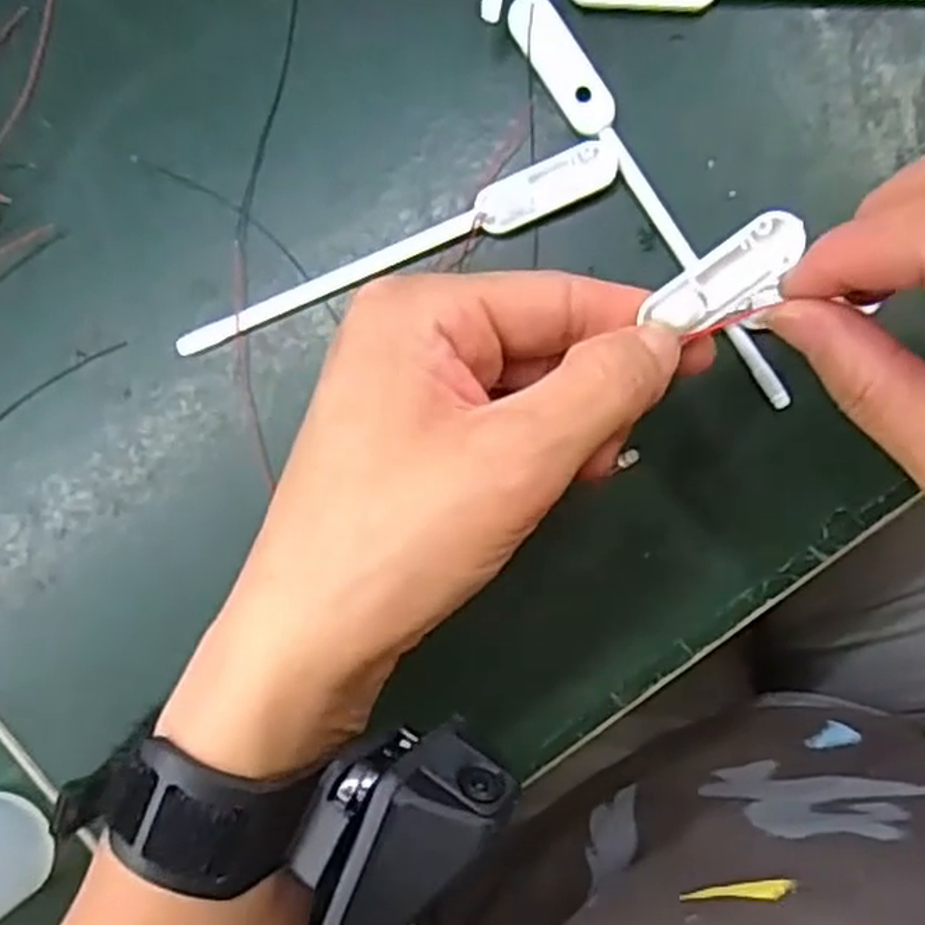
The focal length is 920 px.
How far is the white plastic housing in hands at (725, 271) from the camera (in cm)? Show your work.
Edge pixels: (642, 325), (794, 214)
True size: about 4.6 cm
Size in the image = sqrt((794 - 642)^2 + (325 - 214)^2) = 188 px
Depth = focal length * true size / size in the image = 920 * 4.6 / 188 = 22.5 cm
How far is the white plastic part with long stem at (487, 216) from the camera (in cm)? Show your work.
Edge pixels: (196, 355), (615, 155)
True size: about 14.4 cm
Size in the image = sqrt((615 - 196)^2 + (355 - 155)^2) = 464 px
Depth = focal length * true size / size in the image = 920 * 14.4 / 464 = 28.6 cm
